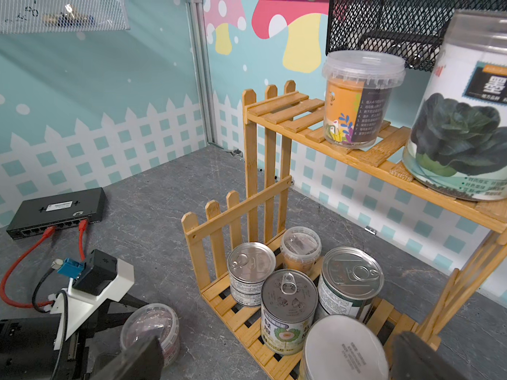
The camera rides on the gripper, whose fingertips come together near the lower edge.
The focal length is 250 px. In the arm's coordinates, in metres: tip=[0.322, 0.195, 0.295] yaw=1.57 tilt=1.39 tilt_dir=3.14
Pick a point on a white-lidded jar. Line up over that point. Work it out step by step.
White-lidded jar: pixel (343, 379)
Where the gripper would land: below the picture
Error right in the picture ≈ 0.074 m
Error up in the picture ≈ 0.058 m
Picture right, in the arm's axes = (cos(yaw), sin(yaw)) = (cos(1.57), sin(1.57)) = (0.001, 1.000)
Picture up, in the arm's axes = (-sin(yaw), cos(yaw)) = (-1.000, 0.001)
Move = error right × picture right + error up × picture up = 0.074 × (0.001, 1.000) + 0.058 × (-1.000, 0.001) = (-0.058, 0.074) m
New position = tip + move = (0.322, 0.195) + (-0.058, 0.074) = (0.264, 0.269) m
Length of the move = √((-0.058)² + 0.074²) = 0.094 m
Lined up before moving (within 0.02 m)? 0.094 ≥ 0.02, so no
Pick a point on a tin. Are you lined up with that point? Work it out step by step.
Tin: pixel (289, 293)
Where the gripper would land: below the picture
Error right in the picture ≈ 0.025 m
Error up in the picture ≈ 0.160 m
Picture right, in the arm's axes = (cos(yaw), sin(yaw)) = (cos(1.57), sin(1.57)) = (0.001, 1.000)
Picture up, in the arm's axes = (-sin(yaw), cos(yaw)) = (-1.000, 0.001)
Move = error right × picture right + error up × picture up = 0.025 × (0.001, 1.000) + 0.160 × (-1.000, 0.001) = (-0.160, 0.025) m
New position = tip + move = (0.322, 0.195) + (-0.160, 0.025) = (0.162, 0.220) m
Length of the move = √((-0.160)² + 0.025²) = 0.162 m
Lined up (within 0.02 m)? 0.162 ≥ 0.02, so no
